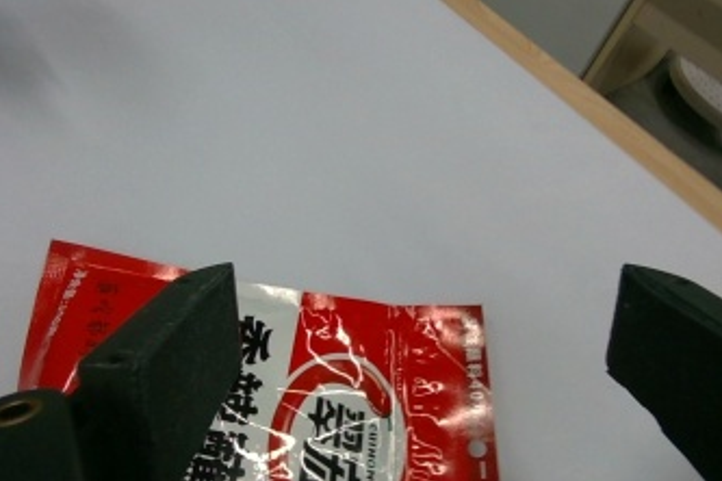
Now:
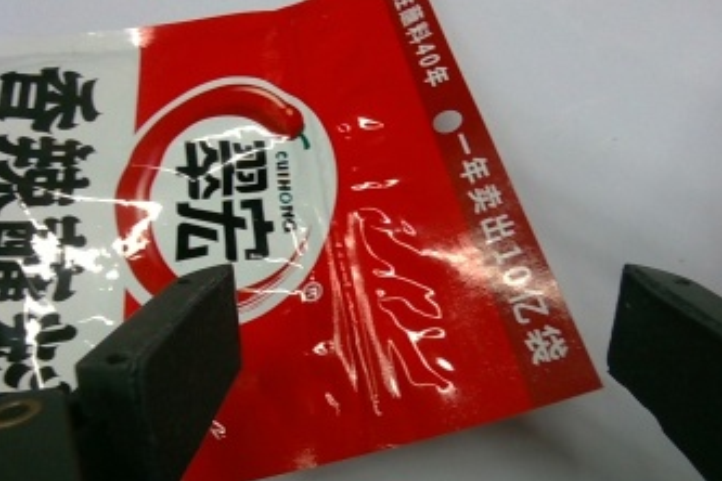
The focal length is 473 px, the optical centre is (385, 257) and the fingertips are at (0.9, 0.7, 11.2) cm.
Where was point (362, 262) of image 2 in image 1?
out of view
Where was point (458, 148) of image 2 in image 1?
[479, 472]
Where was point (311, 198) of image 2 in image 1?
[386, 469]
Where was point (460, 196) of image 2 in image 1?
out of view
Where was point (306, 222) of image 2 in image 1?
out of view
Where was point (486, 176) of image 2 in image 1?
out of view
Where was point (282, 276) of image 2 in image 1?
out of view
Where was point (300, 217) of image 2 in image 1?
out of view
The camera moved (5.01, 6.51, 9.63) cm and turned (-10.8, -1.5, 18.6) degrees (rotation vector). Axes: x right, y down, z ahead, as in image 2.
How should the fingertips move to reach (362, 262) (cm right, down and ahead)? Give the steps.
In image 1: out of view, so can't triangulate
Depth ≈ 11.7 cm
Right of the camera = (x - centre x) · depth / focal length = (362 - 385) · 11.7 / 473 = -0.6 cm
Down from the camera = (y - centre y) · depth / focal length = (262 - 257) · 11.7 / 473 = 0.1 cm
From the fingertips = (right, down, depth) - fingertips = (-0.6, 0.1, 11.7) - (0.9, 0.7, 11.2) = (-1.5, -0.6, 0.5) cm
Would closing now pinch that exact spot? maybe
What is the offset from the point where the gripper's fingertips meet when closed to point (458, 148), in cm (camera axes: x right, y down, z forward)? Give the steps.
In image 1: (479, 472)
Lens distortion: small
Without the rotation = (479, 472) rotated by (10.8, 1.5, -18.6) degrees = (533, 334)
Disparity in y = 334 - 148 = 186 px
Pixels from centre = 334 - 257 = 77 px
Depth = (focal length · move down - pixels from centre · move ahead) / disparity = (473 · 6.51 - 77 · 9.63) / 186 = (3079.23 - 741.51) / 186 = 2337.72 / 186 = 12.6 cm
Right of the camera = (x - centre x) · depth / focal length = (458 - 385) · 12.6 / 473 = 1.9 cm
Down from the camera = (y - centre y) · depth / focal length = (148 - 257) · 12.6 / 473 = -2.9 cm
From the fingertips = (right, down, depth) - fingertips = (1.9, -2.9, 12.6) - (0.9, 0.7, 11.2) = (1.0, -3.6, 1.4) cm
Would closing now pinch that exact spot? no
